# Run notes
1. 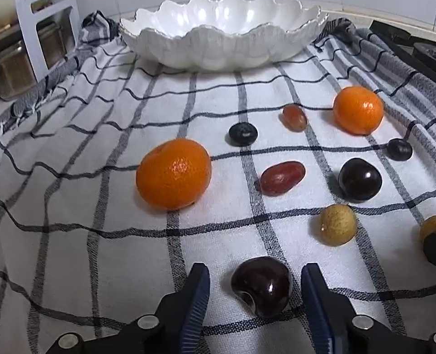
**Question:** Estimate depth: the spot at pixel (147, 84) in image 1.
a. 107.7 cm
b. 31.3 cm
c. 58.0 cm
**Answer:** b. 31.3 cm

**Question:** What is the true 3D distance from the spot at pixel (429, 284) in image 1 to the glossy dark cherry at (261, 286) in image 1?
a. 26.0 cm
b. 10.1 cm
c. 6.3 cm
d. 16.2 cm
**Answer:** b. 10.1 cm

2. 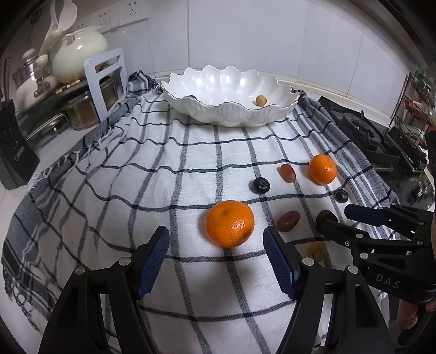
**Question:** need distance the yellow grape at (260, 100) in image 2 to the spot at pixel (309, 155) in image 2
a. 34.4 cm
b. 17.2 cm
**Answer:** b. 17.2 cm

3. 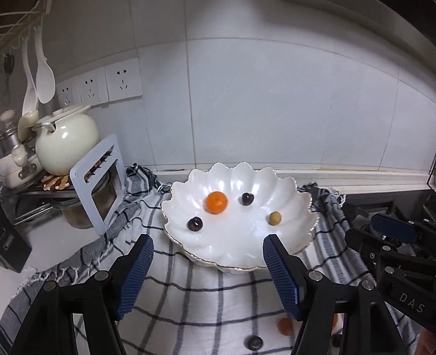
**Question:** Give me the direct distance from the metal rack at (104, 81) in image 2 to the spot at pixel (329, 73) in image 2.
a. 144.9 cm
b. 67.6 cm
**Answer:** b. 67.6 cm

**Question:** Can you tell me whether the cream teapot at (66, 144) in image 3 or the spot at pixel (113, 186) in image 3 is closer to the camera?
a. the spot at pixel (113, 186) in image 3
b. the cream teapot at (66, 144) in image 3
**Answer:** b. the cream teapot at (66, 144) in image 3

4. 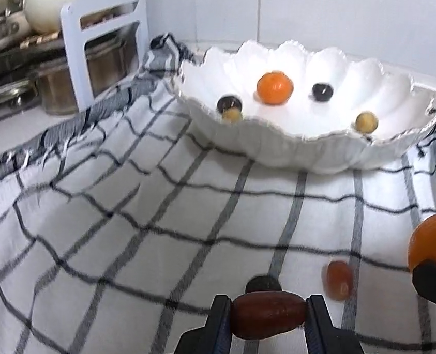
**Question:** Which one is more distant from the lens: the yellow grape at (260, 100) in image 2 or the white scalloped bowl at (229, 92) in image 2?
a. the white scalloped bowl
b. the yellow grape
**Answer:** a. the white scalloped bowl

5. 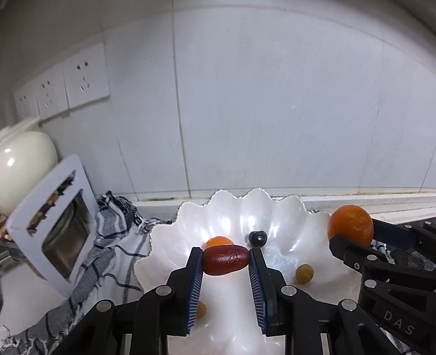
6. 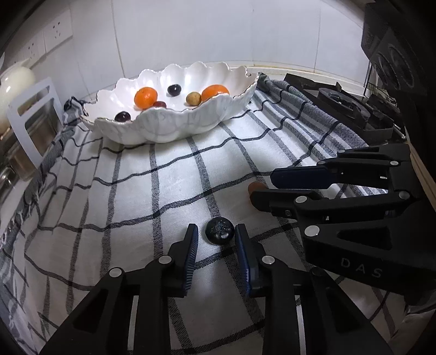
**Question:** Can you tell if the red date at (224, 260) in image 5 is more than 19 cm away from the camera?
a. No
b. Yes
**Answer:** a. No

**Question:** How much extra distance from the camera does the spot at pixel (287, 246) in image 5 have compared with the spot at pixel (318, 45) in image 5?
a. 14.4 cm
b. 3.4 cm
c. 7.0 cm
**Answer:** c. 7.0 cm

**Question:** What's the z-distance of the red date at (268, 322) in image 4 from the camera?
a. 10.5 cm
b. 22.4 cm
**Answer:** a. 10.5 cm

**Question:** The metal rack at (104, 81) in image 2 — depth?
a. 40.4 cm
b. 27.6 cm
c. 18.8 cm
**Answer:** b. 27.6 cm

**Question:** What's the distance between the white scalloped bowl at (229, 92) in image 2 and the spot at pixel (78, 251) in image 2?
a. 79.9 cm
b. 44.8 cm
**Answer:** b. 44.8 cm

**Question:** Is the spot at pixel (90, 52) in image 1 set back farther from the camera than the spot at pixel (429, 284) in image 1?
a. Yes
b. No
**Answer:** a. Yes

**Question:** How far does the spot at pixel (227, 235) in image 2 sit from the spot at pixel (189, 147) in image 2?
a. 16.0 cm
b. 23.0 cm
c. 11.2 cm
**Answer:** a. 16.0 cm

